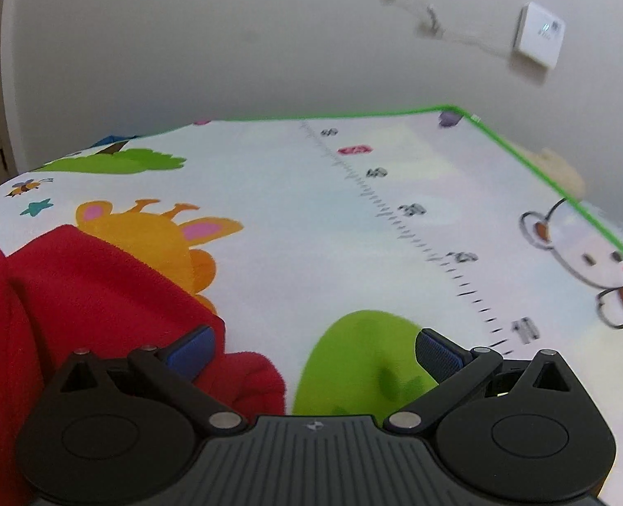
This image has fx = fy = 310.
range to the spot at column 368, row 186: 39 centimetres
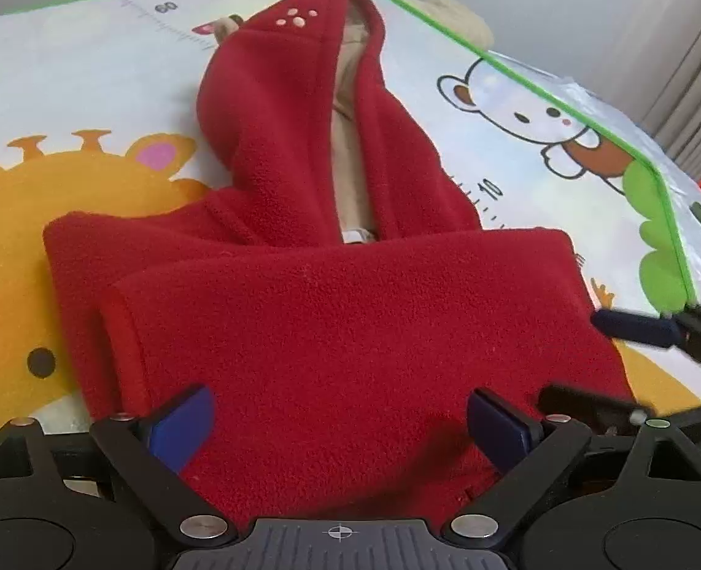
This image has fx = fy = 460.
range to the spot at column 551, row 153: 49 centimetres
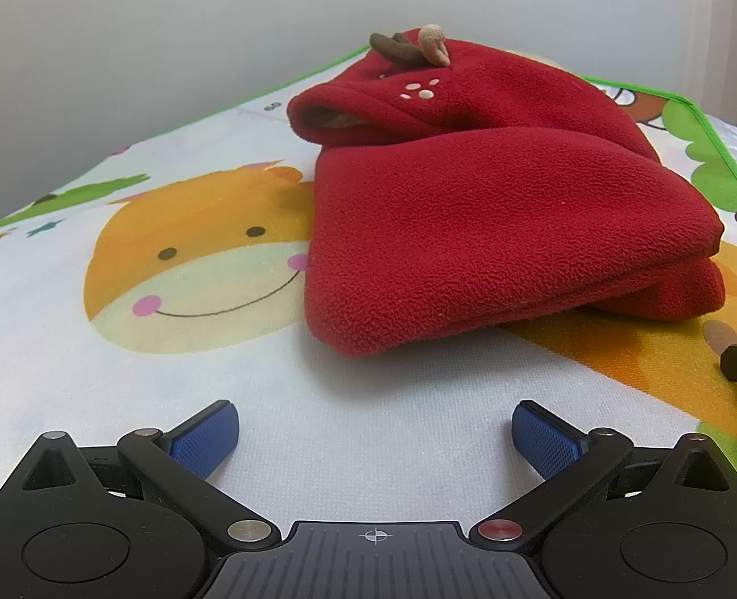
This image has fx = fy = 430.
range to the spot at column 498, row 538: 6 centimetres
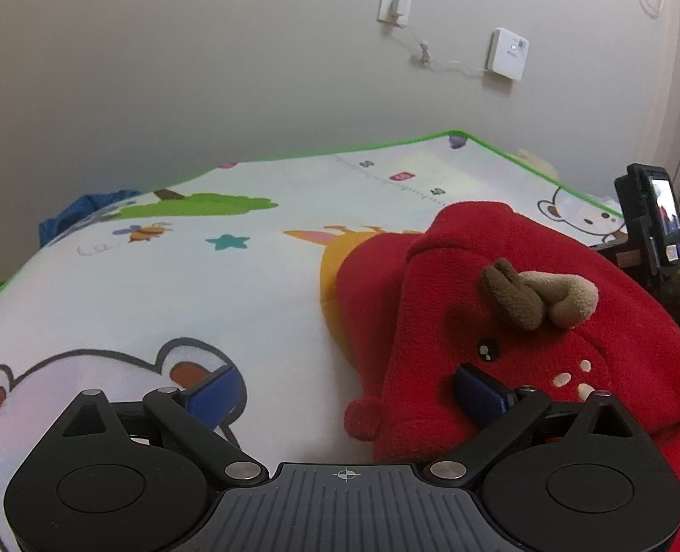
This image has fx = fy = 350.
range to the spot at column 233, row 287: 27 centimetres
